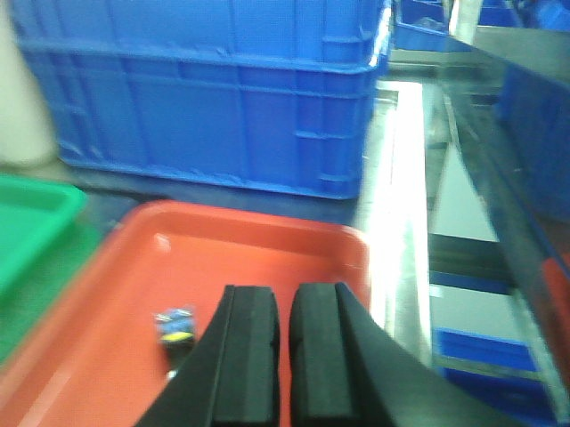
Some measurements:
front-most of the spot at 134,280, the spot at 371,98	The spot at 134,280.
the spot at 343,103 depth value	468 mm.
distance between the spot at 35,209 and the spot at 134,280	193 mm.
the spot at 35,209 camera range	531 mm.
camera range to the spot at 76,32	497 mm.
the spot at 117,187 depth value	573 mm.
